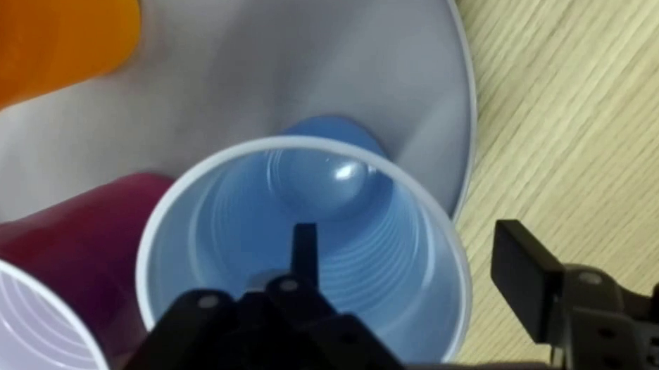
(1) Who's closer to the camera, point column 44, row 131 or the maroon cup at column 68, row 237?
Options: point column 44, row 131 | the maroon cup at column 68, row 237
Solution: the maroon cup at column 68, row 237
